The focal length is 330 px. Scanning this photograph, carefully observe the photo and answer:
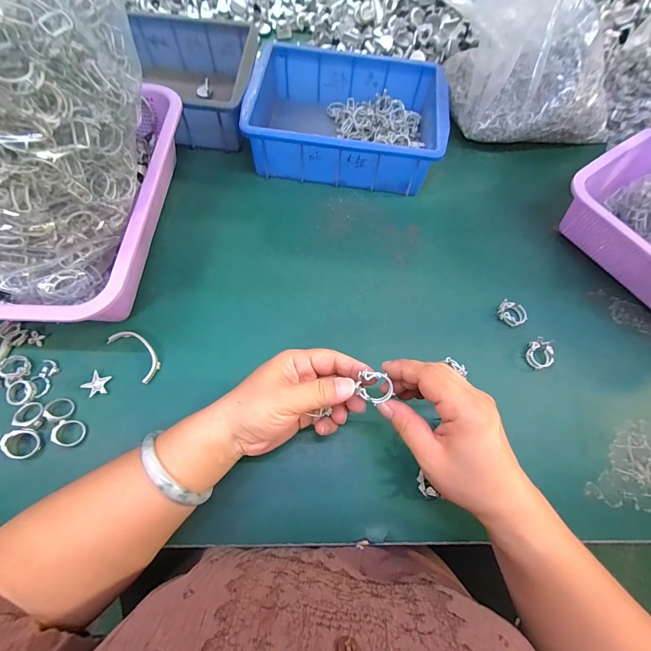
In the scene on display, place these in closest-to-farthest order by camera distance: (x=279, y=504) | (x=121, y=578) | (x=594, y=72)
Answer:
(x=121, y=578) < (x=279, y=504) < (x=594, y=72)

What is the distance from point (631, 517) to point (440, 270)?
11.73 inches

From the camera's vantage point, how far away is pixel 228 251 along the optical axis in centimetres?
39.8

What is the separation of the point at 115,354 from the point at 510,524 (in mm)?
367

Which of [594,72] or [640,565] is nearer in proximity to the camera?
[594,72]

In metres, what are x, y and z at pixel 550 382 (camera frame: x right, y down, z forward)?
(0.239, 0.060, 0.351)

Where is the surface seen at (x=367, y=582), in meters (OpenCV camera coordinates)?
(0.029, 0.177, 0.228)

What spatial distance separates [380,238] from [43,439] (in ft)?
1.32

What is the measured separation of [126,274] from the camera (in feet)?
0.94

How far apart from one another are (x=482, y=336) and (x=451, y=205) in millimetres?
186

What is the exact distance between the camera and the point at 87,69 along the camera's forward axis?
0.24m

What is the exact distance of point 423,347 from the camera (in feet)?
1.17

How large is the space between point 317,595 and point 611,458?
30.9 centimetres

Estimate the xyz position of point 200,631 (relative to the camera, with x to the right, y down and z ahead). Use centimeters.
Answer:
(-6.5, 15.8, 17.1)

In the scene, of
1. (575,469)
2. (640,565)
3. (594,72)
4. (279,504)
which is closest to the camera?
(279,504)

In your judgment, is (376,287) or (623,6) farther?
(623,6)

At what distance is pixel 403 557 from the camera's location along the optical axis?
11.82 inches

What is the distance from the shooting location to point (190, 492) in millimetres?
243

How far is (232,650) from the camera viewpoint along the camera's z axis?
16.4cm

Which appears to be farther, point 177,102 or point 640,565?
point 640,565

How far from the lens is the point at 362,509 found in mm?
295

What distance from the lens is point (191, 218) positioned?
413 mm
